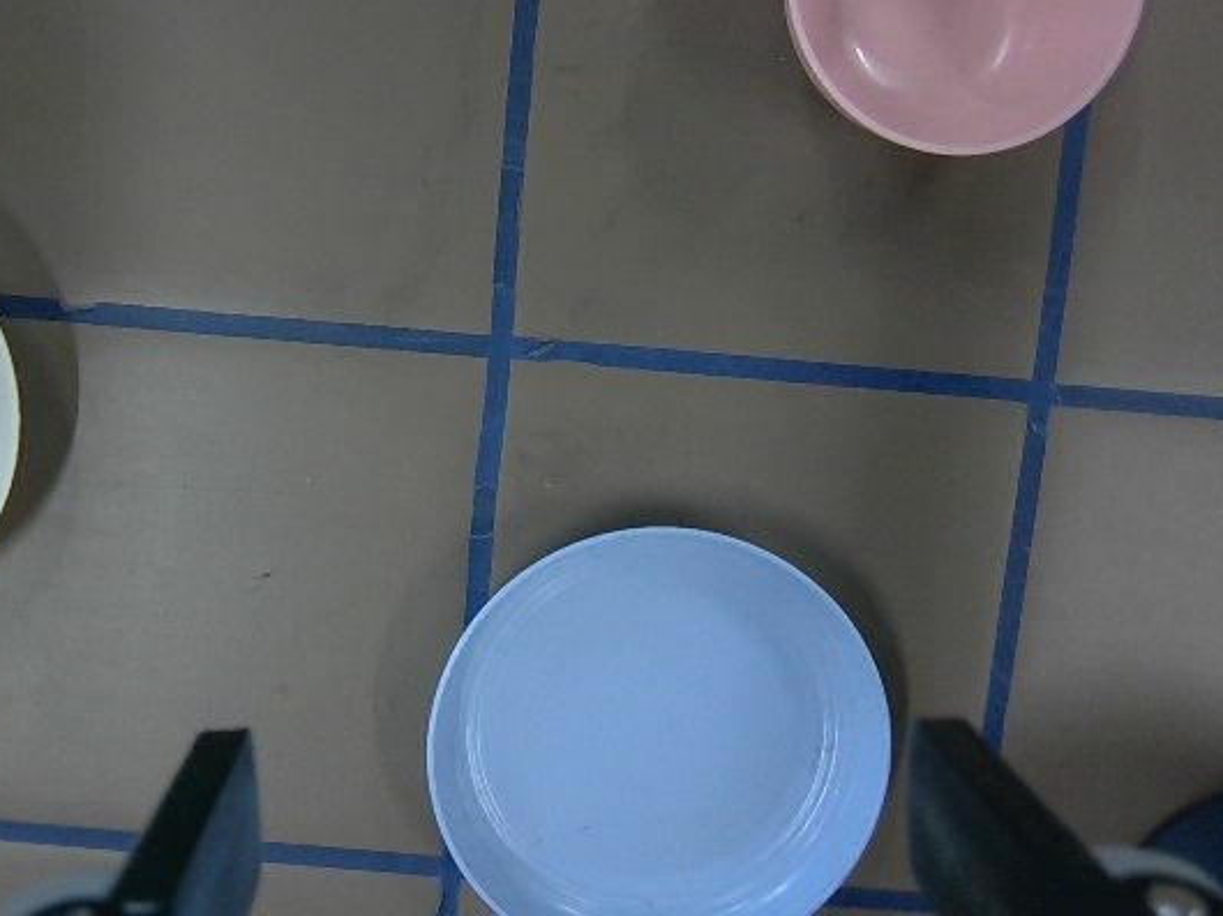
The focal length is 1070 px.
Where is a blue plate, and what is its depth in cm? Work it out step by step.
Position in the image: (661, 725)
Endpoints: (430, 721), (889, 721)
Span in pixels = 889 - 430 = 459 px
Physical span ~ 19.8 cm
Distance = focal length * physical span / span in pixels = 1070 * 19.8 / 459 = 46.2 cm
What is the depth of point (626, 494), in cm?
47.6
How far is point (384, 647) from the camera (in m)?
0.482
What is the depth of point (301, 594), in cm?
48.0
